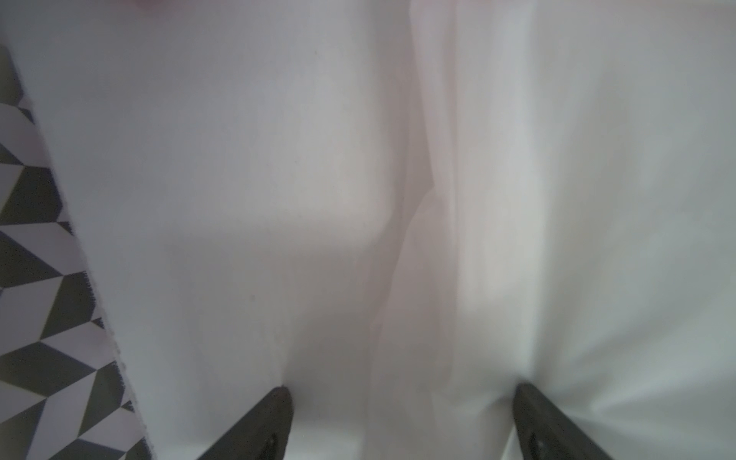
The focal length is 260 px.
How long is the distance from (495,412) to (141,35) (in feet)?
0.51

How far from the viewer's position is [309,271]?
8.8 cm

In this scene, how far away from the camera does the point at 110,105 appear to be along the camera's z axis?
0.08m

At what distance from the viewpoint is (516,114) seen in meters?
0.07

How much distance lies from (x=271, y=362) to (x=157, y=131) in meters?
0.08

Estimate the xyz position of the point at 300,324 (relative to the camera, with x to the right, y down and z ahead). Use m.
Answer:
(-0.028, 0.029, 0.092)

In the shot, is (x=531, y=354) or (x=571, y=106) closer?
(x=571, y=106)

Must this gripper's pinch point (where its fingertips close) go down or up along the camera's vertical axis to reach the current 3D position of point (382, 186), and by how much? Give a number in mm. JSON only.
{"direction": "up", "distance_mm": 65}

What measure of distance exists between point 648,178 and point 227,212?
121 millimetres

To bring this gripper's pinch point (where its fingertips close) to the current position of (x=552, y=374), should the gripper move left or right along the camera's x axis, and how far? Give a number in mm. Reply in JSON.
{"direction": "right", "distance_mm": 59}

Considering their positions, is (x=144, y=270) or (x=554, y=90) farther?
(x=144, y=270)

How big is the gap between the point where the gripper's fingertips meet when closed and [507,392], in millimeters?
45

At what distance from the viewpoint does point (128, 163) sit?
3.22 inches

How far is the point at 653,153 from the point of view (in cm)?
6.5

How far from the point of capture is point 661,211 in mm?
68

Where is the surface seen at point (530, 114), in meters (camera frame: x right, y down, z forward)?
(0.040, -0.030, 0.067)

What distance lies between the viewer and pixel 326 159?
80 mm

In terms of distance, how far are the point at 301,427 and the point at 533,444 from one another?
8.0 centimetres

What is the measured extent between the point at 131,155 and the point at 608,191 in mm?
141

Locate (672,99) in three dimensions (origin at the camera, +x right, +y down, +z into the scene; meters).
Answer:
(0.071, -0.031, 0.062)

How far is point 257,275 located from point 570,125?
0.10m

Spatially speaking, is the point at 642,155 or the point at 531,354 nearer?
the point at 642,155

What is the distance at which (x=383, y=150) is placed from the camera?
78mm

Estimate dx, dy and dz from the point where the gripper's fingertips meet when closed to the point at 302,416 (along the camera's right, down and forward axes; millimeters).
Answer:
(-29, 15, 4)

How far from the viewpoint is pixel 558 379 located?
0.09 meters
